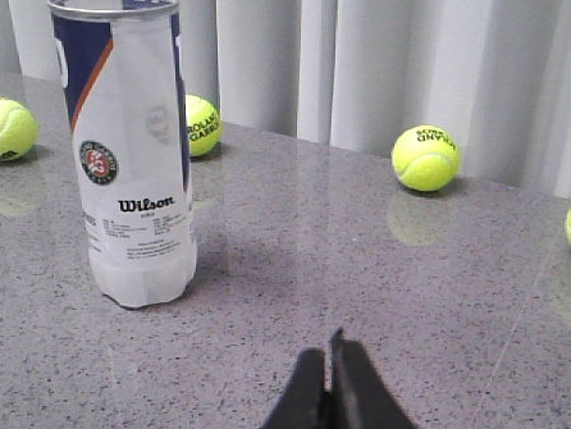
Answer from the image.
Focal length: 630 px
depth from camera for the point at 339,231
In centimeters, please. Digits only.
57.7
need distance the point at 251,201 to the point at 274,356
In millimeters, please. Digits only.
240
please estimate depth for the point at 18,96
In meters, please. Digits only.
0.916
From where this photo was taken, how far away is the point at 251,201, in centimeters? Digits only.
63.0
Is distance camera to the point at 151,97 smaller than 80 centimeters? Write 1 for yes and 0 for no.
1
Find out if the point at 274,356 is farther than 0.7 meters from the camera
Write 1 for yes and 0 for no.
0
